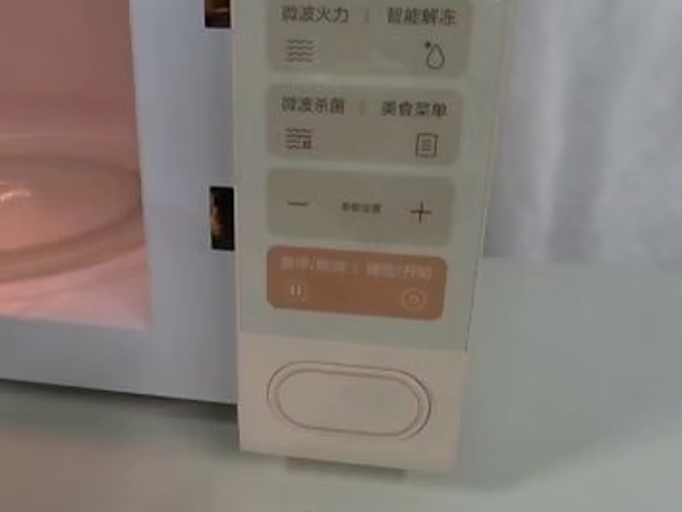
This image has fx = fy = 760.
Operator: What's nearer the camera in this picture, pixel x=522, y=89 or pixel x=118, y=377?
Robot: Pixel x=118, y=377, it seems.
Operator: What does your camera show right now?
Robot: It shows a close-up of a light-coloured microwave with its door open and its control panel, labelled in Chinese, facing you.
Operator: How far away does pixel x=182, y=242 sit from the point where this was shot? Measure in meters.
Robot: Roughly 0.268 m from the viewpoint.
Operator: Taking depth into account, what's the distance between the button near x=356, y=400 and pixel x=143, y=66? Measure in meters.
Robot: About 0.133 m apart.
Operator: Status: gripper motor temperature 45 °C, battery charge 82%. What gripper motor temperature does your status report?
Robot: 45 °C
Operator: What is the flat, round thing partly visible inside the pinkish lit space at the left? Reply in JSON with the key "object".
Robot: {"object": "microwave turntable"}
Operator: The button near x=356, y=400 or pixel x=143, y=66, which one's closer?
Robot: That would be pixel x=143, y=66.
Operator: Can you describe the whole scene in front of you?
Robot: A microwave stands on a pale, smooth surface, with its lit interior and part of a round turntable visible on the left. Its control panel has several grey touch areas, an orange one, and an oval button at the bottom. Behind it on the right hangs something whitish that looks like a curtain.
